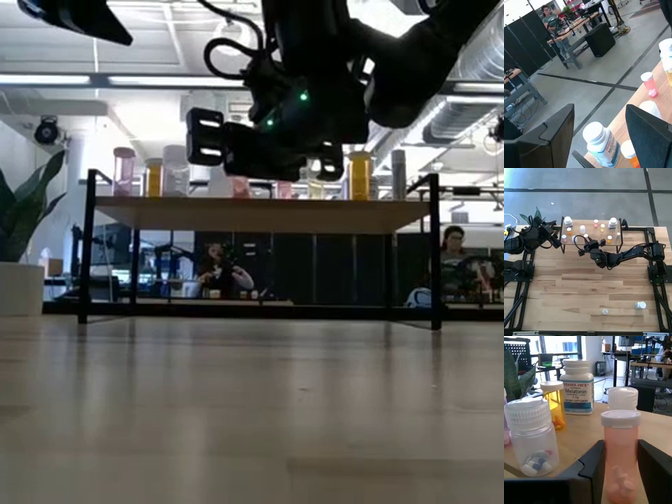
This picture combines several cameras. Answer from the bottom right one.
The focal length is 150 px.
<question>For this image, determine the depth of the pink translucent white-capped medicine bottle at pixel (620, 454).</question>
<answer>I'd say 9.3 cm.</answer>
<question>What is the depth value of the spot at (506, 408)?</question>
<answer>12.0 cm or so.</answer>
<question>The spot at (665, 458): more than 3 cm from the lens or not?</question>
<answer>yes</answer>
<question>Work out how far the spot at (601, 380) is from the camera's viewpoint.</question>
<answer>Maybe 501.4 cm.</answer>
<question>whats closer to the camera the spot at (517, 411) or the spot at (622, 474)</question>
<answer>Pretty sure it's the spot at (622, 474).</answer>
